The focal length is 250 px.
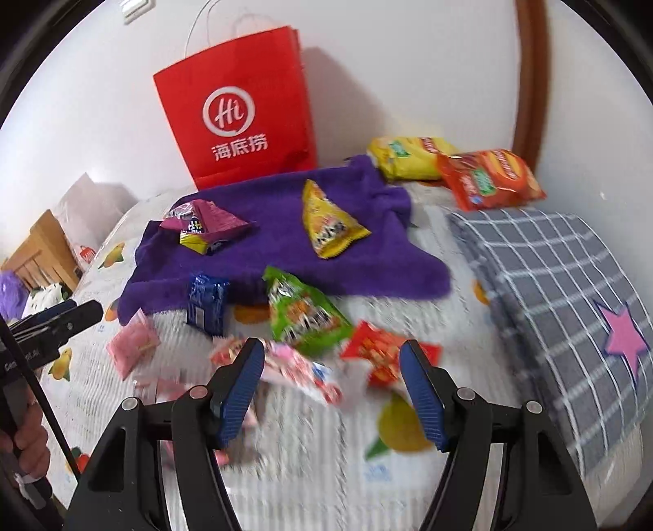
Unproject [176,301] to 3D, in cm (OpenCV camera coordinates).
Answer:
(-17.4, 2.6, 24.2)

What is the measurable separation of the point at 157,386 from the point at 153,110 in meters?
0.543

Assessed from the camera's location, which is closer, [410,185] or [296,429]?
[296,429]

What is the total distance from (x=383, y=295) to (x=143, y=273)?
29.3 cm

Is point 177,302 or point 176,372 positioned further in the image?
point 177,302

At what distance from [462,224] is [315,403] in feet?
0.780

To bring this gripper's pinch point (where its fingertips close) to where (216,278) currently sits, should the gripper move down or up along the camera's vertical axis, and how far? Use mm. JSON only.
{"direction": "up", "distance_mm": 36}

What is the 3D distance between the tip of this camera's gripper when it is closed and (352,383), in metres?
0.038

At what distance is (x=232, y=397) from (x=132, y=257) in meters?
0.417

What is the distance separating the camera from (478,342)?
0.190m

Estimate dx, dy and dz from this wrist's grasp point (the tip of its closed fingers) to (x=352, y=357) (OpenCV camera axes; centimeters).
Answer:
(1.5, 2.5, 5.9)

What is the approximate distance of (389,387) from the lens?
0.581 feet

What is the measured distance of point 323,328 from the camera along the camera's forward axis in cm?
20.1

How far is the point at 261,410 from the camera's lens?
174 mm

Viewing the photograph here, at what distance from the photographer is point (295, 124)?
12.69 inches

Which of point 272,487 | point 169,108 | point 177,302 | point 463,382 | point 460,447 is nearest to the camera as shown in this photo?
point 460,447

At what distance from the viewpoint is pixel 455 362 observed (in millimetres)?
183

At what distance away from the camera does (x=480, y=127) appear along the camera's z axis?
1.325 feet

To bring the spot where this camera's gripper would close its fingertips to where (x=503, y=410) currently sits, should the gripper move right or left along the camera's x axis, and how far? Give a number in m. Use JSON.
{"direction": "right", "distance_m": 0.060}

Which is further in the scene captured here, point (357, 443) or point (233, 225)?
point (233, 225)

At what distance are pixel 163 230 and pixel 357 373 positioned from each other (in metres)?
0.335

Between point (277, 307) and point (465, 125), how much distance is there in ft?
1.726

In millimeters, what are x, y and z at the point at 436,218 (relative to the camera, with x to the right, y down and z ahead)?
(141, -80, 310)

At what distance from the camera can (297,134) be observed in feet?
1.104

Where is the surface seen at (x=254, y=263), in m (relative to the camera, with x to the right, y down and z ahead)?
(-0.089, -0.017, 0.281)

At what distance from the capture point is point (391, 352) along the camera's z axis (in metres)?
0.179

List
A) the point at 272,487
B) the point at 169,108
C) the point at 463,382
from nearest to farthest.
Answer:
the point at 272,487, the point at 463,382, the point at 169,108
